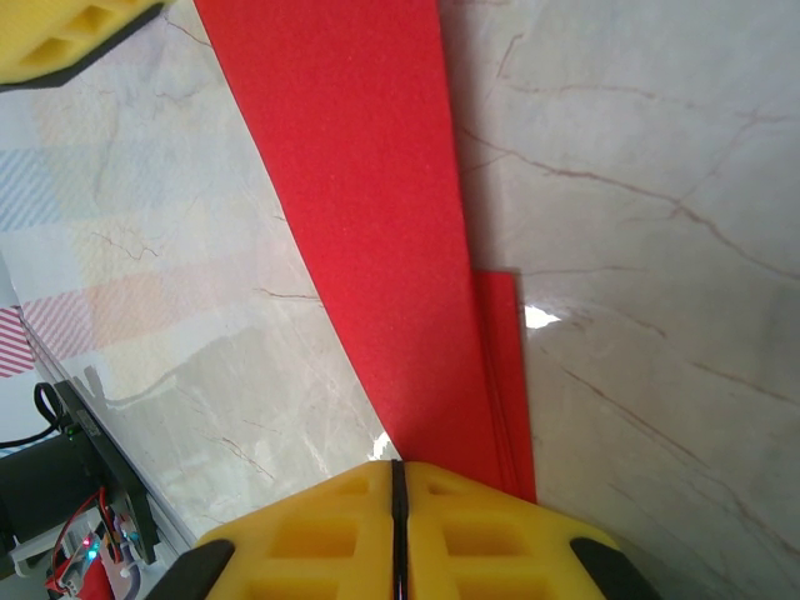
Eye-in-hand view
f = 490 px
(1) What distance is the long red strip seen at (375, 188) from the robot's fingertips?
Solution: around 56 mm
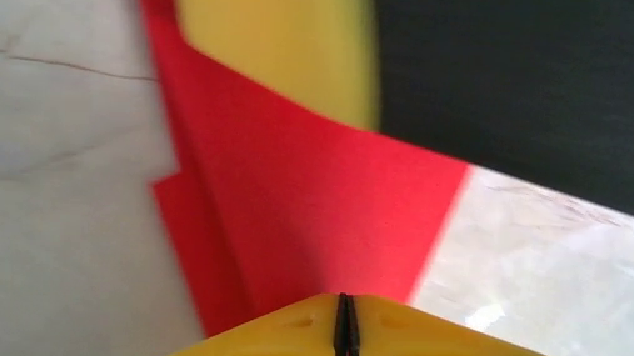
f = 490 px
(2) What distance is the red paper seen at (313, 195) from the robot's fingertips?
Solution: around 25 mm
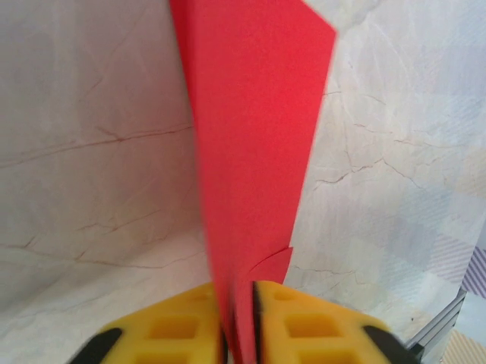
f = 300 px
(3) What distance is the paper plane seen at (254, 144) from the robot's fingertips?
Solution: around 55 mm
